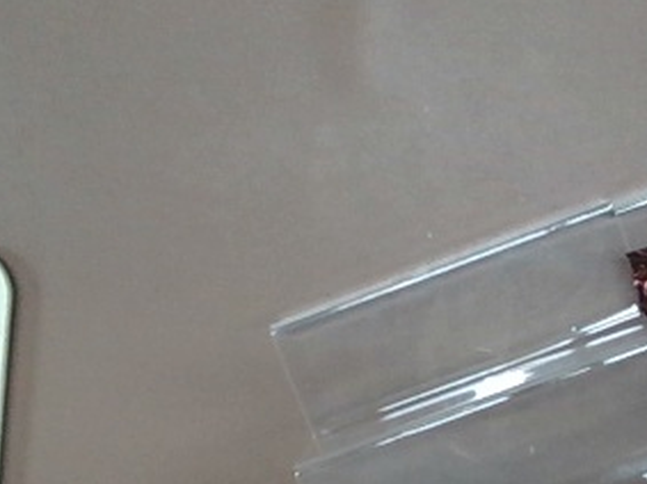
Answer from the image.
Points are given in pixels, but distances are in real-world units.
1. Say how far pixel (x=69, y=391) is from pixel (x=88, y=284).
About 7.1 centimetres
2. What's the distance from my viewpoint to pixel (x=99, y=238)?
About 61.7 centimetres
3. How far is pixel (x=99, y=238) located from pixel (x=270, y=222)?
About 10.9 centimetres
